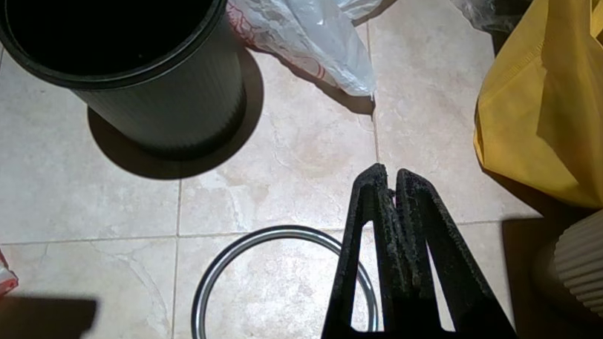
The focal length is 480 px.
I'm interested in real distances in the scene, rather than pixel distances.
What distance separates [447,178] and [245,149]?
320 mm

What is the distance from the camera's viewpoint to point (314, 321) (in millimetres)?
666

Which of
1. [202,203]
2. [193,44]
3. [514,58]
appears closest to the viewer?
[193,44]

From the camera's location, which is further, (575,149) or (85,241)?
(85,241)

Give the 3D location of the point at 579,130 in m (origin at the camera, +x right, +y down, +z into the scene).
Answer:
(0.332, -0.048, 0.540)

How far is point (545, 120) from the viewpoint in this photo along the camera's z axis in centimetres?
59.2

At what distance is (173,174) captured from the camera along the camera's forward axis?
76.5 centimetres

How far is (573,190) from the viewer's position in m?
0.585

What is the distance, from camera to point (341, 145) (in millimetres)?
760

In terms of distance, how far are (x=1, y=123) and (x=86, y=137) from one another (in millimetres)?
137

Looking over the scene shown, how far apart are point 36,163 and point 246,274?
0.377 metres

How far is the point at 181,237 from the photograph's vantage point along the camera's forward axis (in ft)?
2.381

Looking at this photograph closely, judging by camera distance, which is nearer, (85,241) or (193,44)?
(193,44)

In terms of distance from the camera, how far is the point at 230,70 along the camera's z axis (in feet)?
2.173

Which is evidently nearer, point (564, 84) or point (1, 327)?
point (564, 84)

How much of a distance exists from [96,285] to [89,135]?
24.0cm

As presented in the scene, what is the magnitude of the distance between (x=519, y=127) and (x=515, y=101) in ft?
0.115

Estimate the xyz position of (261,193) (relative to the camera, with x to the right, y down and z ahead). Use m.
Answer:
(-0.060, 0.039, 0.742)

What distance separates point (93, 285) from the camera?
0.708m

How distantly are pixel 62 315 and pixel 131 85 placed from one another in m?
0.378

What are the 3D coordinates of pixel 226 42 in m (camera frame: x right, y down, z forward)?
(-0.090, -0.155, 0.614)

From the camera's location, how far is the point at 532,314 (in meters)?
0.644

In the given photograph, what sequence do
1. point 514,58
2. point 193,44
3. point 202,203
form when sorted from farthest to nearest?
point 202,203, point 514,58, point 193,44
